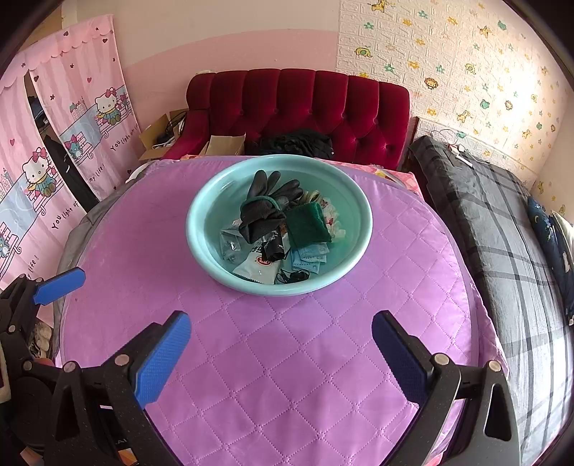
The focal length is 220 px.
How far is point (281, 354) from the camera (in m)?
0.279
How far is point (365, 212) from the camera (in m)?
0.297
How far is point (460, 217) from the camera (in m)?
0.718
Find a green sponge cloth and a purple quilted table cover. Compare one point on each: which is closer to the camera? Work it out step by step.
Green sponge cloth: at (305, 220), depth ≈ 33.5 cm
Purple quilted table cover: at (273, 381), depth ≈ 25.8 cm
Compare the depths: 25.8 < 33.5
Closer to the camera: purple quilted table cover
